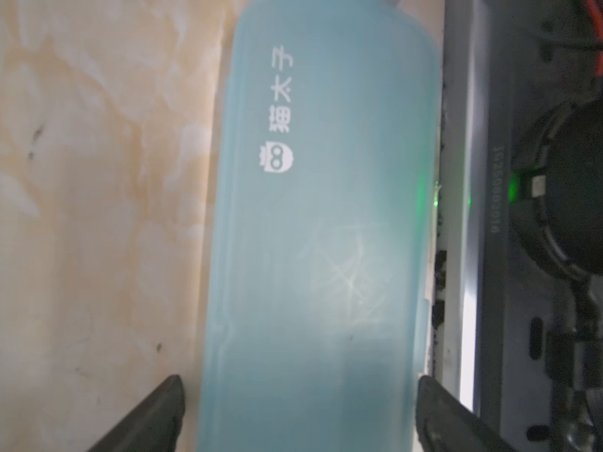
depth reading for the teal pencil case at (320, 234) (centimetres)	9.6
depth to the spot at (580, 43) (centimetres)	11.1
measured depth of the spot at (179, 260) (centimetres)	8.9
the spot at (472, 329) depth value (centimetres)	10.1
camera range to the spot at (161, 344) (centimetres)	8.6
